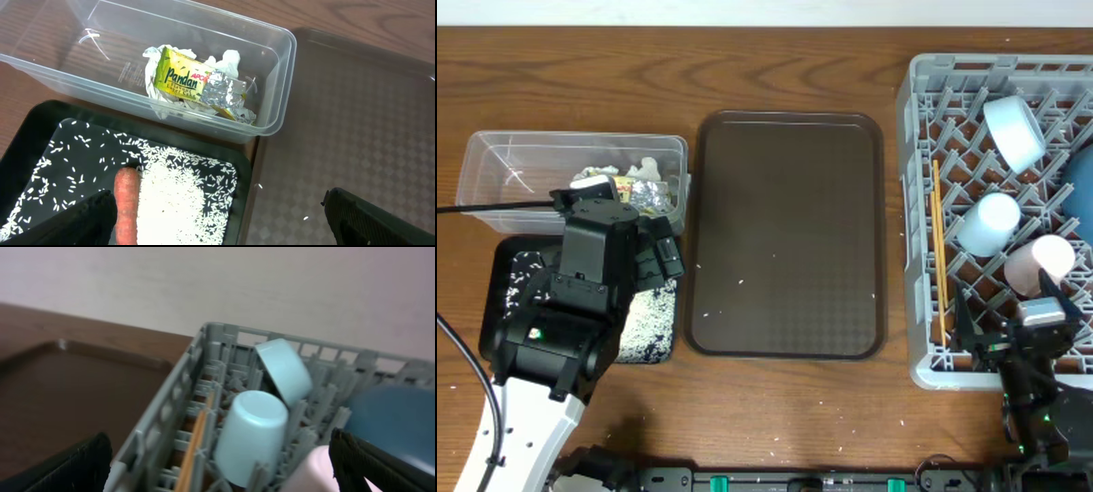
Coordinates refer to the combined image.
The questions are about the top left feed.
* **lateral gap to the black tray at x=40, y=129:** left: 22.0 centimetres
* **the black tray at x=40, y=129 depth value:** 26.9 centimetres
